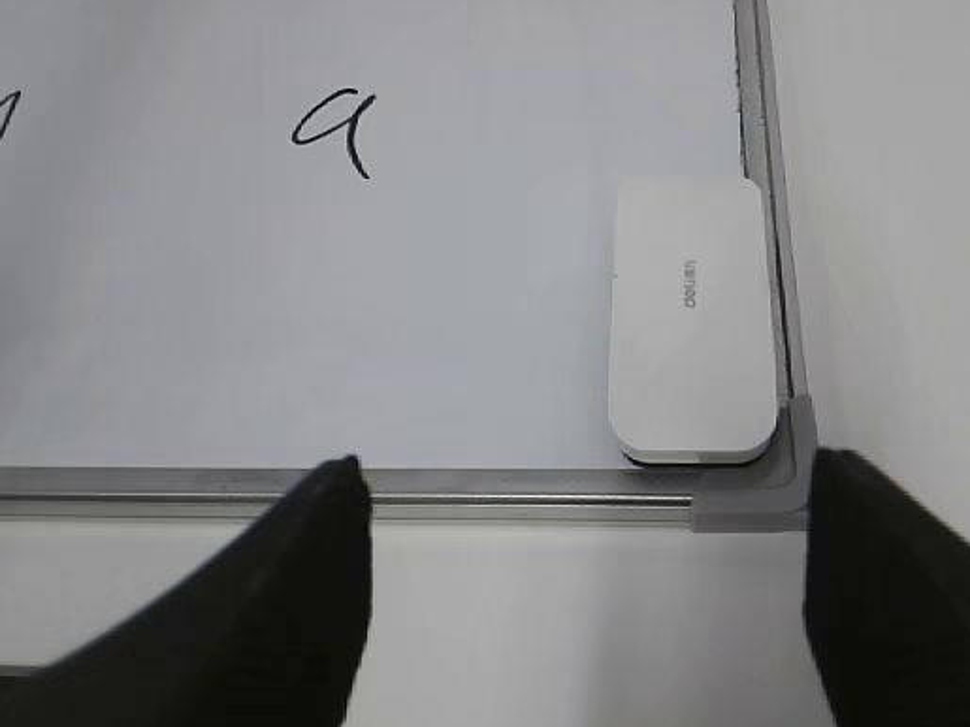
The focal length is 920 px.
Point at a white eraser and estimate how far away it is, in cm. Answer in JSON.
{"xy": [694, 338], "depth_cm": 34.2}
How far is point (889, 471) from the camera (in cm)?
34.1
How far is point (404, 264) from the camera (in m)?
0.415
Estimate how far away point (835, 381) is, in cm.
36.4
